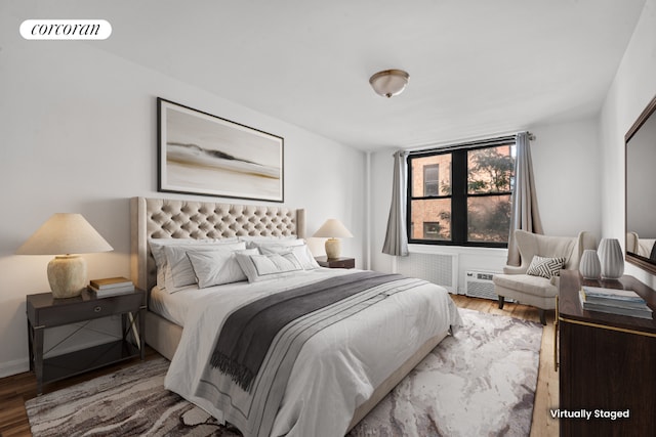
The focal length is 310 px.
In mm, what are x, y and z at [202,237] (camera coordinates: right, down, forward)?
(-1284, 199, 3164)

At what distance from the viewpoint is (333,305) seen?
2.04 meters

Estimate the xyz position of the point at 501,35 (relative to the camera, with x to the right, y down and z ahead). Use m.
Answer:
(1.26, -1.33, 2.25)

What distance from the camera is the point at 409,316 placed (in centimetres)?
220

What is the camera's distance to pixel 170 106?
3.00m

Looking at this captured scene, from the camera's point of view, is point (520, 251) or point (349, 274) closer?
point (349, 274)

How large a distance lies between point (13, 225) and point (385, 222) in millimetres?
4844

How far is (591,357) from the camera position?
1.34 meters

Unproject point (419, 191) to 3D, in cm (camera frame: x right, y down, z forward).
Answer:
(162, -47, 548)

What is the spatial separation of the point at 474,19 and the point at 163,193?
294 centimetres

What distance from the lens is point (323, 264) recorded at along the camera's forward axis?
13.7 feet

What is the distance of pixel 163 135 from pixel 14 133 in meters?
1.01

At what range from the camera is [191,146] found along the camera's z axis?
3.17 m

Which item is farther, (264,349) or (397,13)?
(397,13)

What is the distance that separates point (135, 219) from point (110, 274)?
51 cm

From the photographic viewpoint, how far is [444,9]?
1.99 m

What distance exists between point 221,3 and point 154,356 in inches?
106

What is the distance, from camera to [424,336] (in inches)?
93.7

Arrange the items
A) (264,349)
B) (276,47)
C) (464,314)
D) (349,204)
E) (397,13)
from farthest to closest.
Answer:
(349,204) → (464,314) → (276,47) → (397,13) → (264,349)

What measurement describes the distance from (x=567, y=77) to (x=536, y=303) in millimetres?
2346

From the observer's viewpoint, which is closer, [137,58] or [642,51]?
[642,51]

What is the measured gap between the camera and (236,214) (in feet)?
11.5

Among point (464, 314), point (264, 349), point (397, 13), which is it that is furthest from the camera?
point (464, 314)
